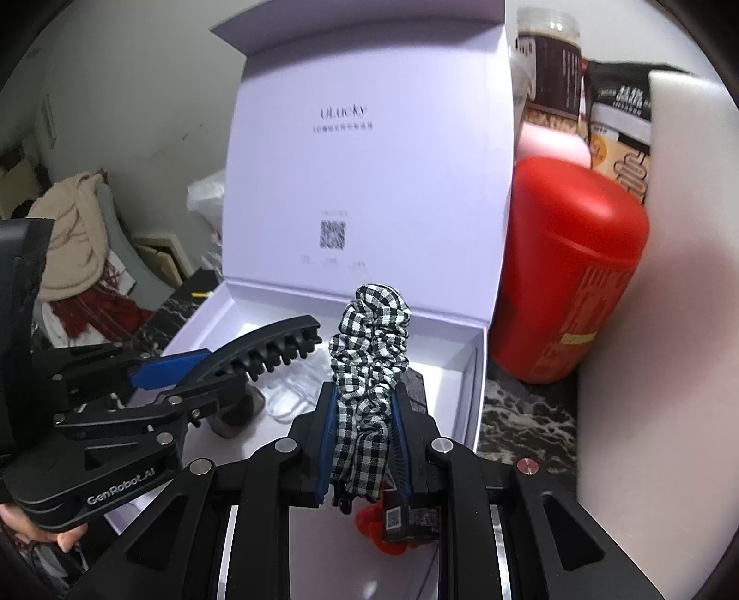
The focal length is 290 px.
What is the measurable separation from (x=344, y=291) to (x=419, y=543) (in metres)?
0.165

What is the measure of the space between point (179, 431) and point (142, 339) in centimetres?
27.2

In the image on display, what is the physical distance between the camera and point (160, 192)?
589 millimetres

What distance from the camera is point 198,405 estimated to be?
4.62 inches

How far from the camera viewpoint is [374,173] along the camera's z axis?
166 mm

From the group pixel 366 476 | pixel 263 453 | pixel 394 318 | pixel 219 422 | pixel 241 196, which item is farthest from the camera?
pixel 241 196

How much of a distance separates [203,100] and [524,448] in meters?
0.681

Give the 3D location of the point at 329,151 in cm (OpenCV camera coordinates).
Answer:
(-2.4, -11.3, 17.1)

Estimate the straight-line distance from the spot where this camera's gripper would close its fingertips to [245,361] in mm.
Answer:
79

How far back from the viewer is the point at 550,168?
0.411 ft

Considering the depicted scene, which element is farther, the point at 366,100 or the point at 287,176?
the point at 287,176

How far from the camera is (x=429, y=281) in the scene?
0.176 metres

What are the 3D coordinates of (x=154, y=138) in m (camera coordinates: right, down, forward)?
(-0.518, -0.436, 0.455)

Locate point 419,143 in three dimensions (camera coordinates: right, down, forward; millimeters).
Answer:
(34, -106, 151)

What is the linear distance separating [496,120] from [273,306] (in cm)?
22.0

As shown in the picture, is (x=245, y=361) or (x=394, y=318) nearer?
(x=394, y=318)

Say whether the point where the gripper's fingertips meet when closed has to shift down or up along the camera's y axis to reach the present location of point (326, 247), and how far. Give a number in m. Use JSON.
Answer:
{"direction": "up", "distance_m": 0.084}

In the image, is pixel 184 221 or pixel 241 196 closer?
pixel 241 196

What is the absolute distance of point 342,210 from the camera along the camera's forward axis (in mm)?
181

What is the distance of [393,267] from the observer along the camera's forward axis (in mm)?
181

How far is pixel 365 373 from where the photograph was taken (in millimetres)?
112

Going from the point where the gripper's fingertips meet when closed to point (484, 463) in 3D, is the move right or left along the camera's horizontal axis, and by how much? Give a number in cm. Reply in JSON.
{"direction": "right", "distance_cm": 3.4}

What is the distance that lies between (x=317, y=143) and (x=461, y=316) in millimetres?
155

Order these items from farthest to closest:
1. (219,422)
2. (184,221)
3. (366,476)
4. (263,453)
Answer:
(184,221) → (219,422) → (366,476) → (263,453)

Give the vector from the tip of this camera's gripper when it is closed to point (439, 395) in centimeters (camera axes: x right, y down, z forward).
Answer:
(5.5, 2.3, 7.2)

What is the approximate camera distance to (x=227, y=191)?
0.689ft

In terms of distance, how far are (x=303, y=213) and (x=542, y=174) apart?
15.9cm
